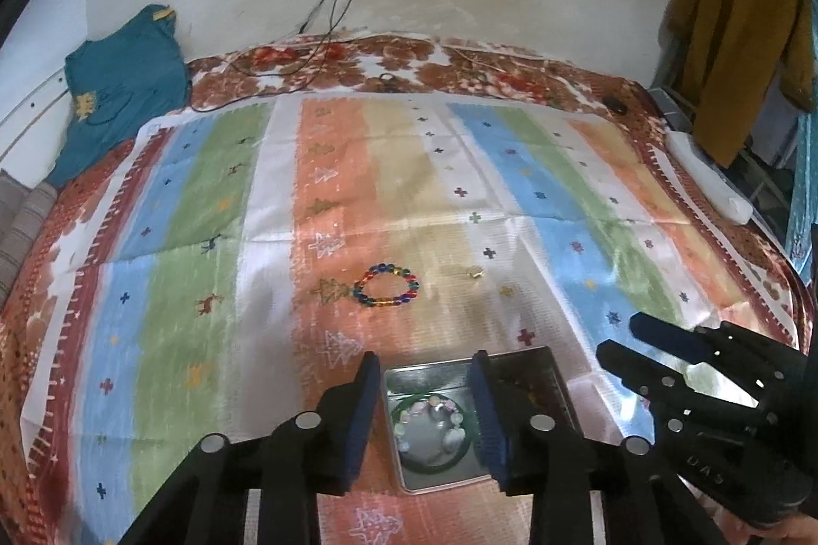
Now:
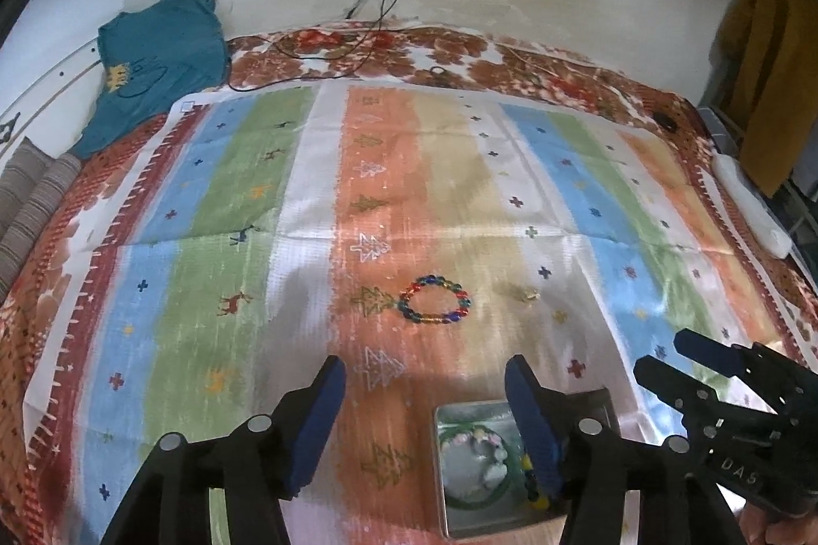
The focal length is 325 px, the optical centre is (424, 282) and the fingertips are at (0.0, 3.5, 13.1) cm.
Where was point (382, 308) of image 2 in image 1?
[339, 296]
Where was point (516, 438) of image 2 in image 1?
[471, 403]
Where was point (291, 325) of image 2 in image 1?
[259, 319]
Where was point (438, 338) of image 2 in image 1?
[391, 318]
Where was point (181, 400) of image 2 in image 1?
[166, 397]
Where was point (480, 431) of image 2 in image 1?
[435, 398]
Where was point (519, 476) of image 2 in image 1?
[478, 439]
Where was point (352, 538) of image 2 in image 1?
[325, 506]
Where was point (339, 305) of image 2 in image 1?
[300, 297]
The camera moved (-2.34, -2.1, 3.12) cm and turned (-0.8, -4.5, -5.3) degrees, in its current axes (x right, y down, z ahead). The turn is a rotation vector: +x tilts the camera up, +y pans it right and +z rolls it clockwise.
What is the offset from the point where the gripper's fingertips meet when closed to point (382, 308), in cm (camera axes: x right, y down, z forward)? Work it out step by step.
Match in image 1: (339, 296)
Lens distortion: small
With the camera's turn undone = (339, 296) rotated by (0.8, 4.5, 5.3) degrees = (365, 285)
Parallax in y = 285 - 308 = -23 px
Pixels from centre = 285 - 282 = 3 px
Depth = (focal length * move down - pixels from centre * move ahead) / parallax = (325 * (-2.1) - 3 * 3.12) / (-23) = (-682.5 - 9.36) / (-23) = -691.86 / (-23) = 30.1 cm
Right of the camera = (x - centre x) * depth / focal length = (382 - 424) * 30.1 / 325 = -3.9 cm
Down from the camera = (y - centre y) * depth / focal length = (308 - 282) * 30.1 / 325 = 2.4 cm
Offset = (right, down, depth) - fingertips = (-3.9, 2.4, 30.1) - (0.0, 3.5, 13.1) = (-3.9, -1.1, 17.0) cm
If I closed now, would that point be between the fingertips? no
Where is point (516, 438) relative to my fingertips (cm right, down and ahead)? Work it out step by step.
Match in image 1: (471, 403)
Lens distortion: too large to triangulate
Depth by eye ~ 24.0 cm
Right of the camera ~ 7.7 cm
Down from the camera ~ 13.0 cm
Offset = (right, down, depth) - fingertips = (7.7, 13.0, 24.0) - (0.0, 3.5, 13.1) = (7.7, 9.5, 10.9) cm
If I closed now, would that point be between the fingertips? no
